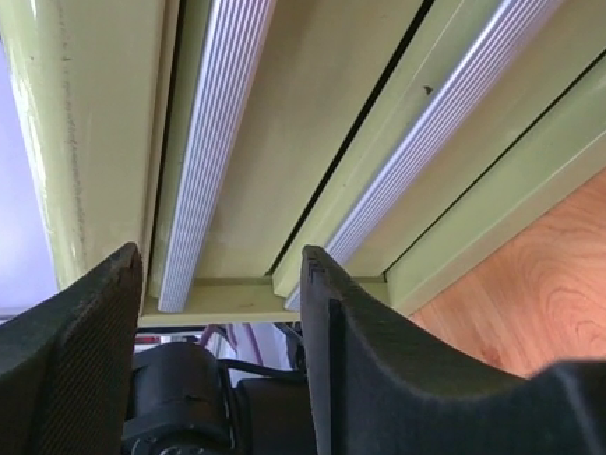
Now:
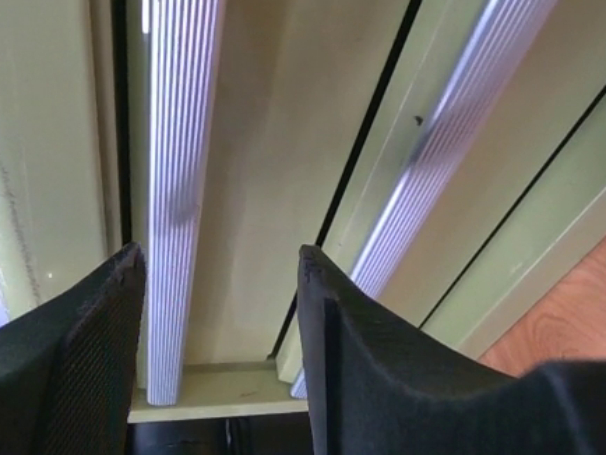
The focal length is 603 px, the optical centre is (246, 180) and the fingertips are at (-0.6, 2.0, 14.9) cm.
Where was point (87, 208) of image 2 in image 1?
[137, 146]
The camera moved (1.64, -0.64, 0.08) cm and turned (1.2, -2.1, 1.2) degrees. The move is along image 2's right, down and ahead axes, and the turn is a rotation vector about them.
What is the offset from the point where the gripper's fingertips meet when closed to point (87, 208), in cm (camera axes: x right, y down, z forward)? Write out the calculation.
Match in image 1: (137, 146)
Lens distortion: small
Without the rotation = (137, 146) rotated by (-1.2, 2.1, -1.2) degrees = (159, 161)
Parallax in x = 159 - 87 = 72 px
Pixels from centre = 159 - 246 = -87 px
Depth = (focal length * move right - pixels from centre * move ahead) / parallax = (603 * 1.64 - (-87) * 0.08) / 72 = (988.92 - (-6.96)) / 72 = 995.88 / 72 = 13.8 cm
Right of the camera = (x - centre x) * depth / focal length = (87 - 246) * 13.8 / 603 = -3.6 cm
Down from the camera = (y - centre y) * depth / focal length = (208 - 180) * 13.8 / 603 = 0.6 cm
From the fingertips = (right, down, depth) - fingertips = (-3.6, 0.6, 13.8) - (-0.6, 2.0, 14.9) = (-3.0, -1.4, -1.1) cm
If I closed now, would that point be between the fingertips? maybe
